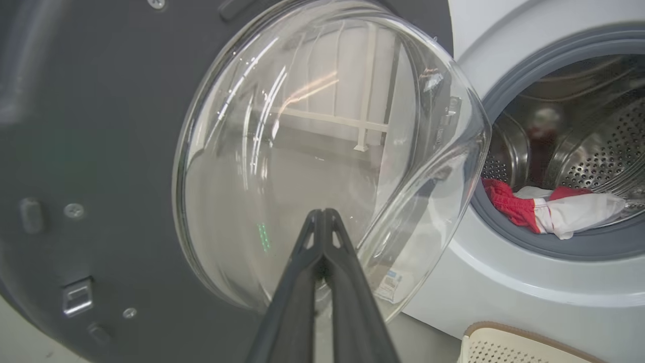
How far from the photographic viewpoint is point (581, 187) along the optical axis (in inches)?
17.16

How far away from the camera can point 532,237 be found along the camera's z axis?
41.6cm

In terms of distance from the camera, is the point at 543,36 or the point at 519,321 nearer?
the point at 543,36

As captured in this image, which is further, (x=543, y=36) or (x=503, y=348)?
(x=503, y=348)

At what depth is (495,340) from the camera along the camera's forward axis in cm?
48.6

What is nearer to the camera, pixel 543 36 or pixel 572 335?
pixel 543 36

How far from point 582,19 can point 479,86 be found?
13.2 cm

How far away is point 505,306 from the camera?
0.468 m

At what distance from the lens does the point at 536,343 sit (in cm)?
44.8

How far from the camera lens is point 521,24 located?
12.19 inches

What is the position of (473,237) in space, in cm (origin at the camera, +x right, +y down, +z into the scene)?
(29.2, 11.8, 46.6)

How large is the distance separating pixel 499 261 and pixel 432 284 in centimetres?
14.2

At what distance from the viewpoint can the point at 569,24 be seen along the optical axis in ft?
0.934

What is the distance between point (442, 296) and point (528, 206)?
0.255m

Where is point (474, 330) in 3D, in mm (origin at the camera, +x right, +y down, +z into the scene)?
(321, 323, 499)

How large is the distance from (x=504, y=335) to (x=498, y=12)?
22.48 inches

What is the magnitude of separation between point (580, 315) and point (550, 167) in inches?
10.62

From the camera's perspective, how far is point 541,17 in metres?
0.296

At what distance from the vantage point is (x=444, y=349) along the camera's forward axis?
21.06 inches

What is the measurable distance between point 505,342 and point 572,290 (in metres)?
0.171

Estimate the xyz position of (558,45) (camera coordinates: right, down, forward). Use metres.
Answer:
(0.304, -0.168, 0.298)
